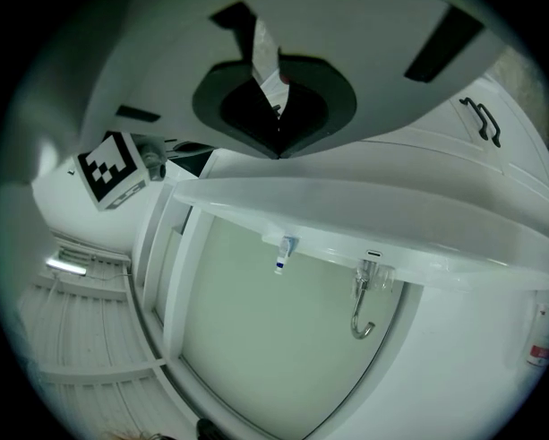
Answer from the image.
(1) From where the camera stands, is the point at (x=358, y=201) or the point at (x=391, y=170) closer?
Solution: the point at (x=358, y=201)
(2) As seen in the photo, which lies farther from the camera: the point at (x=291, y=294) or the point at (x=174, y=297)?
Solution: the point at (x=174, y=297)
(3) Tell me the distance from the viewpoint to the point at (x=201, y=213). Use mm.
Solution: around 1193mm
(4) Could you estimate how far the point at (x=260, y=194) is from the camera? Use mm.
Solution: around 156mm
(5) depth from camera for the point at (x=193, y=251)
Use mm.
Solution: around 1169mm
